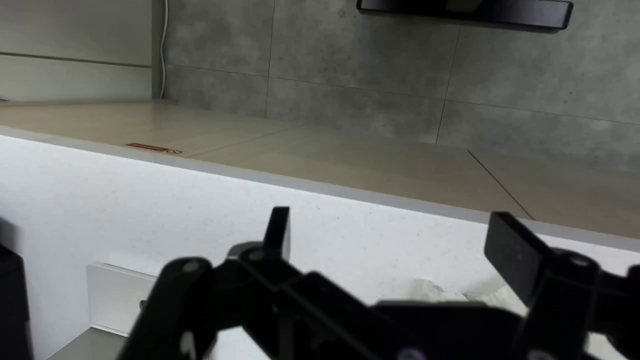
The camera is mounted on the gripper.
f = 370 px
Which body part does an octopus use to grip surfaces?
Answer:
An octopus grips surfaces with the suckers on its arms.
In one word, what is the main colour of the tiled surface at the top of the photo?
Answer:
Grey
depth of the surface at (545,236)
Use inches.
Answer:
approx. 14.1in
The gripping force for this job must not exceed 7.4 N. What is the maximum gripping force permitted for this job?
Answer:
7.4 N
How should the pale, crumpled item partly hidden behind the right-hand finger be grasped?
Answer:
Gently, with a light pinch
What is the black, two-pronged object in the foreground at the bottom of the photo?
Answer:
A robotic gripper
